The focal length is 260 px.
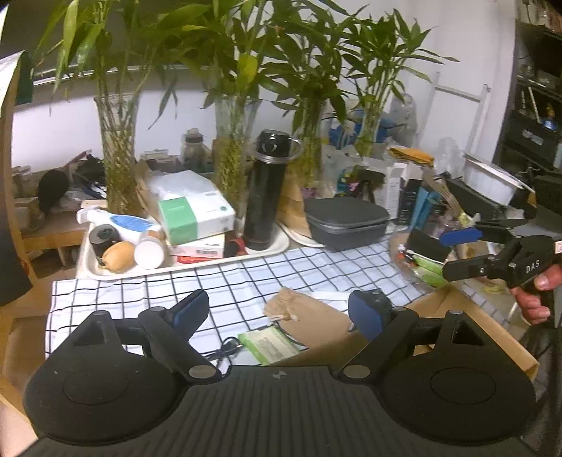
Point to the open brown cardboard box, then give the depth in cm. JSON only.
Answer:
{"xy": [489, 323], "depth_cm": 20.7}

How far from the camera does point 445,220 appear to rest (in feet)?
2.038

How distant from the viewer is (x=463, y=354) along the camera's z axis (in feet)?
0.182

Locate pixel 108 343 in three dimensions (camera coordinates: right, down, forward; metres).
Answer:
(-0.053, 0.034, 0.062)

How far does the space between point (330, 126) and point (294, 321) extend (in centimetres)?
107.2

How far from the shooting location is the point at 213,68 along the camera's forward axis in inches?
17.87

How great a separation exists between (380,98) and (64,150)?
118.5cm

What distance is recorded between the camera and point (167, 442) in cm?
3.4

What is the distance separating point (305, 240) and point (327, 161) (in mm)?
344

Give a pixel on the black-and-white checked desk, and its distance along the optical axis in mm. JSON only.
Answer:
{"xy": [141, 292], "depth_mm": 380}

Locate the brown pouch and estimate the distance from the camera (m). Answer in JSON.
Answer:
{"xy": [309, 316], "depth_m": 0.394}

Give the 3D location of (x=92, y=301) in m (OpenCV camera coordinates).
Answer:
(-0.303, 0.109, 0.332)

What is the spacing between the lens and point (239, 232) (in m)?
0.550

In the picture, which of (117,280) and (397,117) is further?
(397,117)

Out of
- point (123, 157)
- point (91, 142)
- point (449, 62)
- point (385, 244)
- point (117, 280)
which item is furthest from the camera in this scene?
point (449, 62)

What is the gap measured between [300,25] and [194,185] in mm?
437

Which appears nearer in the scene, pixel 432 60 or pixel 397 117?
pixel 432 60

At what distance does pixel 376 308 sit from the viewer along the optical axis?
111 mm

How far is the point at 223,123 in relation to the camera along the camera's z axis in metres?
0.516

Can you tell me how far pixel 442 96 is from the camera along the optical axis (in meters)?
1.029
